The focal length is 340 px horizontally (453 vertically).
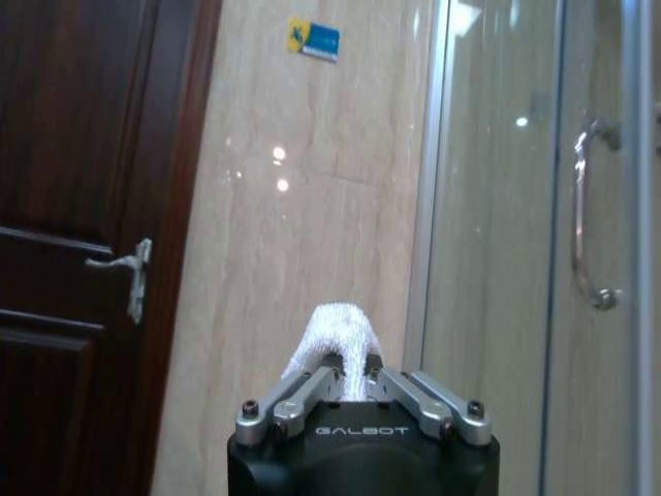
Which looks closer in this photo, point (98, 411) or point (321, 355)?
point (321, 355)

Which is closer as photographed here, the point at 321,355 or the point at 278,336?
the point at 321,355

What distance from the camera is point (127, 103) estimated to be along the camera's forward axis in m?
0.82

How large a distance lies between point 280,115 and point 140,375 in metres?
0.51

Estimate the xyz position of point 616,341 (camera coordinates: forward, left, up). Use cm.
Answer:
(34.1, -28.7, -6.7)

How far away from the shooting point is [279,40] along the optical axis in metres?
0.78

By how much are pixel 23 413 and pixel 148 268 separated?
1.160ft

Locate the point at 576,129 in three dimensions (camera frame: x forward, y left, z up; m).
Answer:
(0.395, -0.286, 0.111)

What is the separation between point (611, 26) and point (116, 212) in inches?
37.28

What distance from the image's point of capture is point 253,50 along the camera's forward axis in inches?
30.33

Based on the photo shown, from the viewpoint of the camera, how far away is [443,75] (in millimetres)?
809

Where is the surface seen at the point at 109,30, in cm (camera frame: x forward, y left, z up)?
(82.3, 56.3, 41.9)

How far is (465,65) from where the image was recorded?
0.82 meters

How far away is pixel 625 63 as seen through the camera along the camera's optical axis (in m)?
0.37

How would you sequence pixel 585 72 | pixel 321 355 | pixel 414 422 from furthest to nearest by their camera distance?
pixel 585 72, pixel 321 355, pixel 414 422

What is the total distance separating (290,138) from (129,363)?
54.2 centimetres

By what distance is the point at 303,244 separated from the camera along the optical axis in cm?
75.4

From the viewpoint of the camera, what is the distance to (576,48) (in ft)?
1.34

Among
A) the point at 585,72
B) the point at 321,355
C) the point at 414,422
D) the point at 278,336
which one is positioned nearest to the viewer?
the point at 414,422

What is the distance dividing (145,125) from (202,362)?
46.6 centimetres

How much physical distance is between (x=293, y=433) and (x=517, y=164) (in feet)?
1.58

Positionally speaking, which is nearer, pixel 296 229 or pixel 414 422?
pixel 414 422

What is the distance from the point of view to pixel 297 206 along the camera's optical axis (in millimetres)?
759
